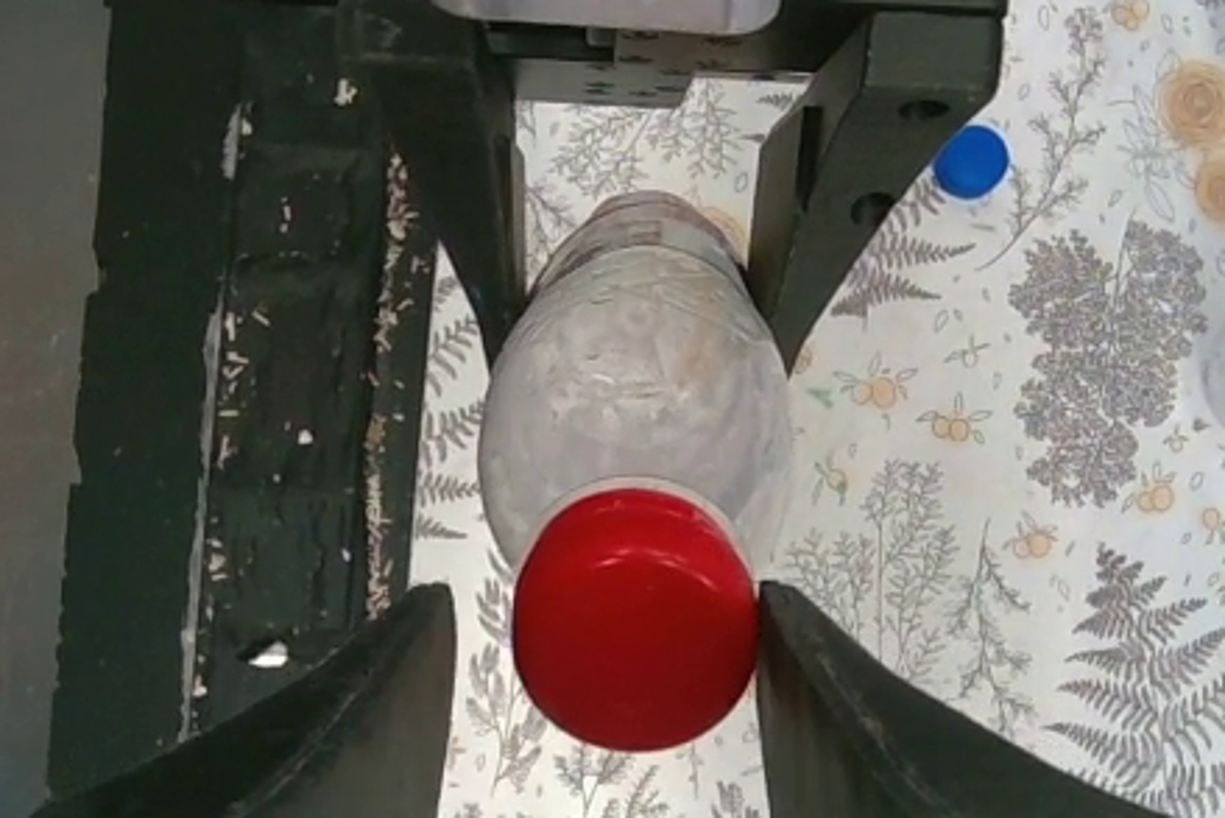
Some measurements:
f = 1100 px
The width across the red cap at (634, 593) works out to 3.0cm.
